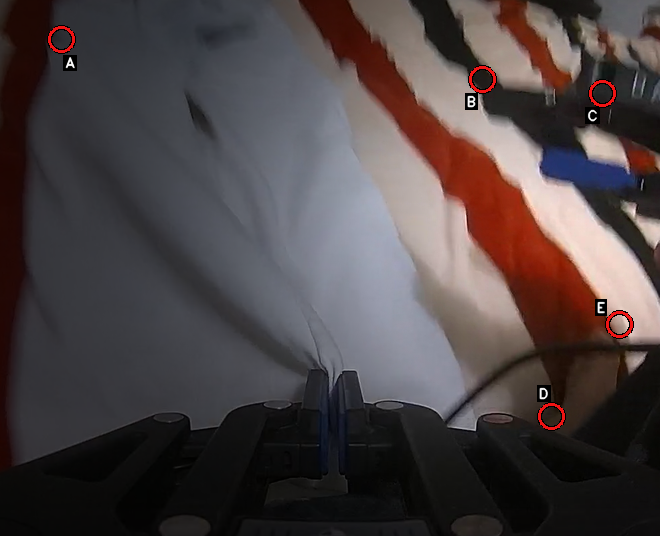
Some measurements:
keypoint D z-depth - 30.9 cm
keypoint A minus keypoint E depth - 5.7 cm
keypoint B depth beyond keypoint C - 46.8 cm
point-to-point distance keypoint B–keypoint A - 53.7 cm
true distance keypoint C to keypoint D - 22.4 cm
